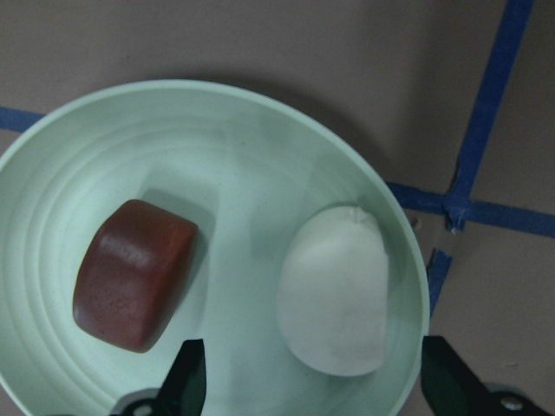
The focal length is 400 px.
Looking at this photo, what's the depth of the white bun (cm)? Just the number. 15.4
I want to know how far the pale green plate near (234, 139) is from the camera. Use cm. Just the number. 16.8
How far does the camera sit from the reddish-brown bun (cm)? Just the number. 15.3
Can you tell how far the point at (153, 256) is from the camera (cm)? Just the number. 15.4
